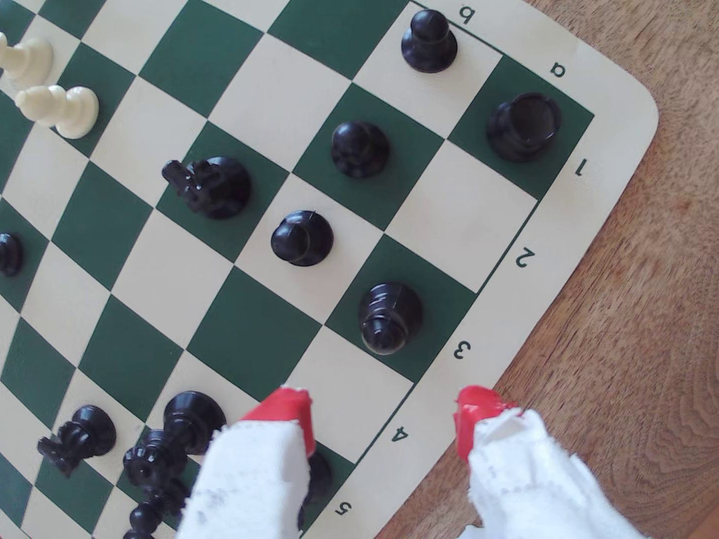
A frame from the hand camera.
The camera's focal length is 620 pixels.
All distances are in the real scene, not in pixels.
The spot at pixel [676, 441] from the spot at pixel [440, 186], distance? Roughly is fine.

13 centimetres

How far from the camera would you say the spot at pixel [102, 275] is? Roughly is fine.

21 centimetres

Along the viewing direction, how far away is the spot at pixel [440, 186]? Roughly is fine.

20 centimetres

